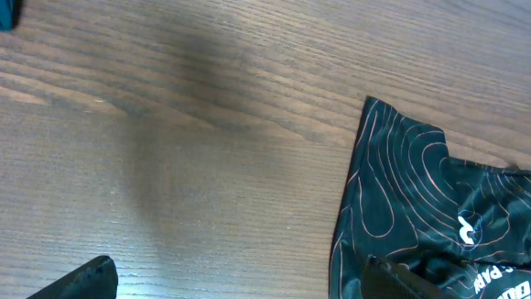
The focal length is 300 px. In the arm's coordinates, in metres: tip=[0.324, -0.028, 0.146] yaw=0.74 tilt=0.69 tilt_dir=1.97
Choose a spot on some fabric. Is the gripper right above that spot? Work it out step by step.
Fabric: pixel (436, 207)
Where the gripper would land: (187, 241)
Gap right in the image ≈ 0.252 m
Gap up in the image ≈ 0.031 m
Image right, in the arm's axes = (cos(yaw), sin(yaw)) = (cos(0.74), sin(0.74)) = (0.738, 0.674)
Image up, in the arm's axes = (-sin(yaw), cos(yaw)) = (-0.674, 0.738)
Move = gap right · image right + gap up · image up = 0.252 · (0.738, 0.674) + 0.031 · (-0.674, 0.738) = (0.165, 0.193) m
New position = tip + move = (0.324, -0.028) + (0.165, 0.193) = (0.489, 0.165) m
Length of the move = √(0.165² + 0.193²) = 0.254 m
Lined up (within 0.02 m)? 0.254 ≥ 0.02, so no
